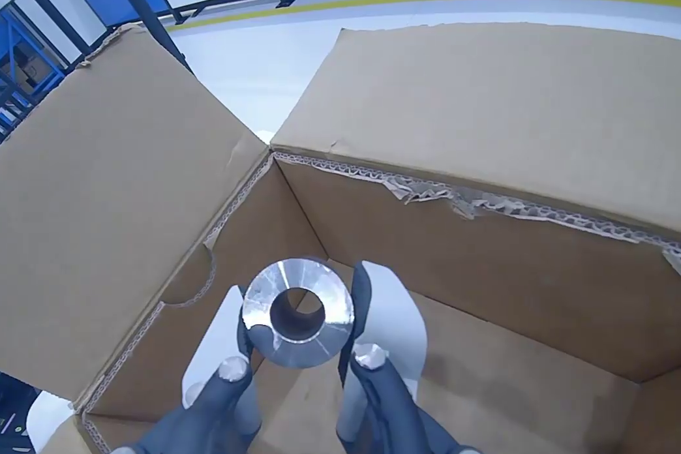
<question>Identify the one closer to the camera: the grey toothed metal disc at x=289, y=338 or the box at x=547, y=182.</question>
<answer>the grey toothed metal disc</answer>
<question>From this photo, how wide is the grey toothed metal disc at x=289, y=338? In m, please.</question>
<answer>approx. 0.037 m</answer>
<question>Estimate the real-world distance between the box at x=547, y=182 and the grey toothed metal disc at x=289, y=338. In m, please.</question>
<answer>approx. 0.143 m</answer>
